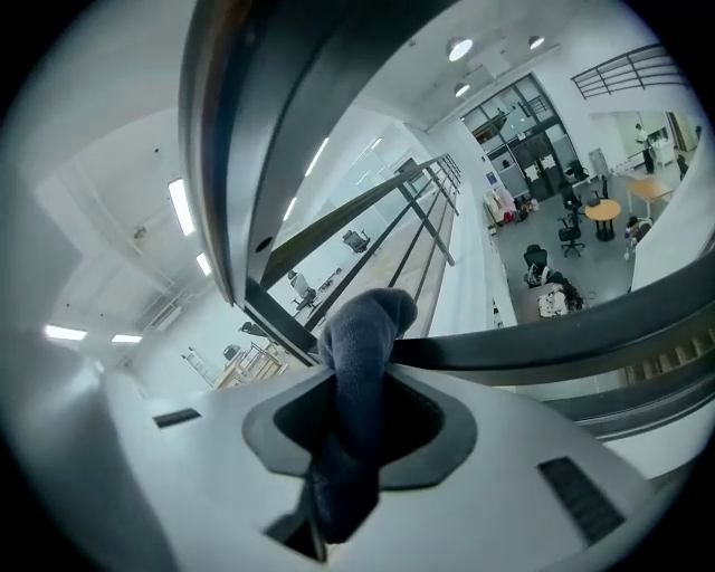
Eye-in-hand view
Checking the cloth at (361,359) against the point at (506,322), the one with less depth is the cloth at (361,359).
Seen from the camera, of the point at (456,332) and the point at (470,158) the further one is the point at (470,158).
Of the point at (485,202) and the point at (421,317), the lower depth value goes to the point at (421,317).
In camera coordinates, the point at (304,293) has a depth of 415 cm.
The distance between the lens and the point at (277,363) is 294 cm.
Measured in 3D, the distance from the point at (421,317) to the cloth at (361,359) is 102 cm.
